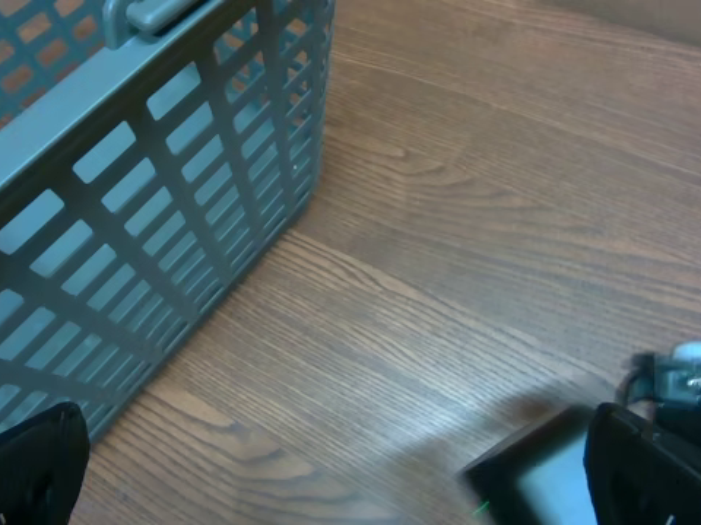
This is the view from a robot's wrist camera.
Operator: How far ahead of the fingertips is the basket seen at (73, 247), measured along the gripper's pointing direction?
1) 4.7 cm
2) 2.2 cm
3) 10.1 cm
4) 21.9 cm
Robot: 3)
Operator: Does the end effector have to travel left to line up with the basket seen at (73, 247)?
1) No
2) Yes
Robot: 2)
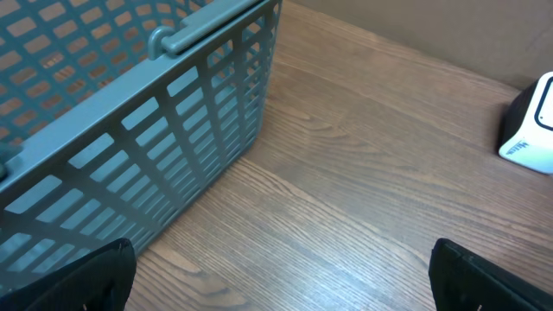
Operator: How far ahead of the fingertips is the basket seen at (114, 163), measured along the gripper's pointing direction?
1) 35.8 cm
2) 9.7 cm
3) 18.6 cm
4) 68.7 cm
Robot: 2)
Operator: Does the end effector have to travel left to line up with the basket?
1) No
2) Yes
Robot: 2)
